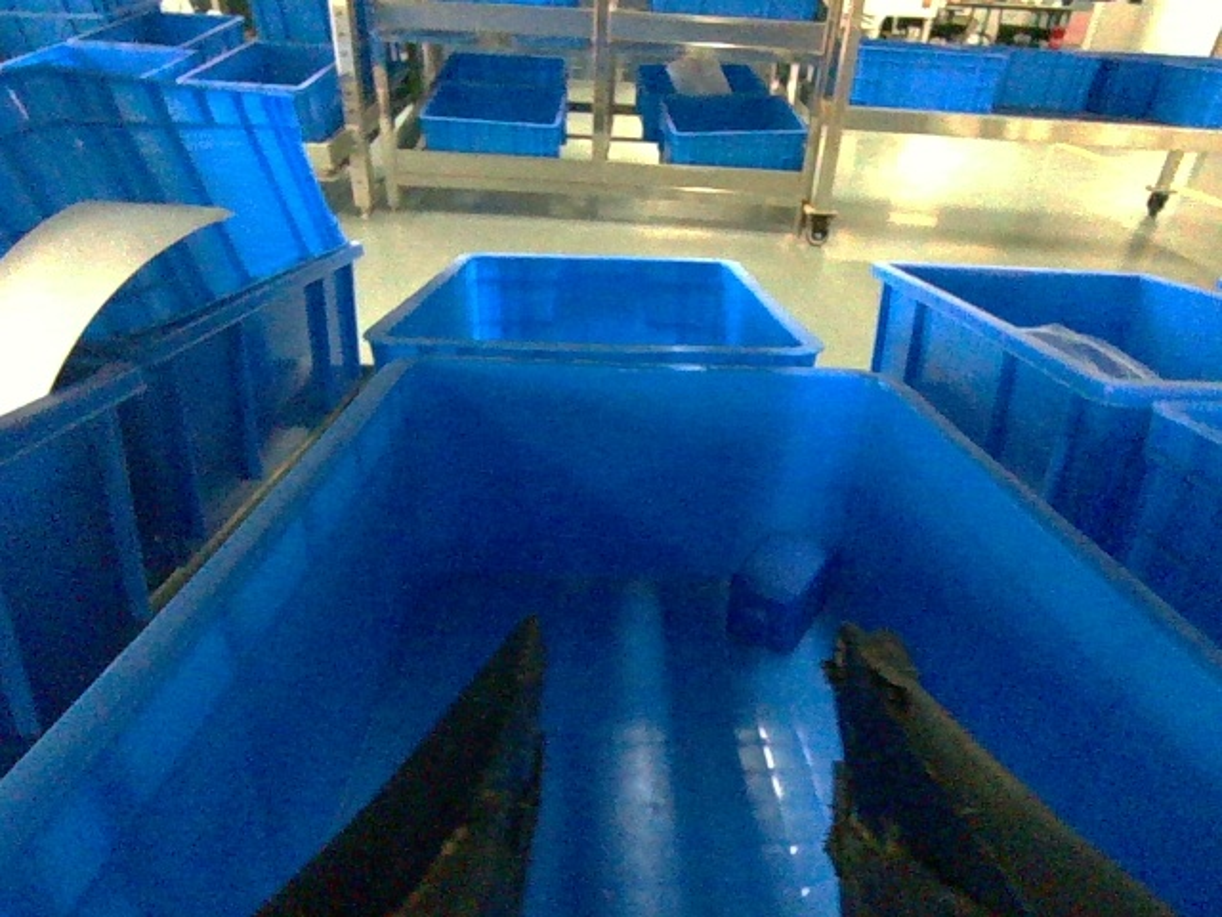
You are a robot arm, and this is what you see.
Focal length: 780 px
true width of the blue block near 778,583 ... 6.0 centimeters.
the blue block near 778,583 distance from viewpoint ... 46.5 centimeters.
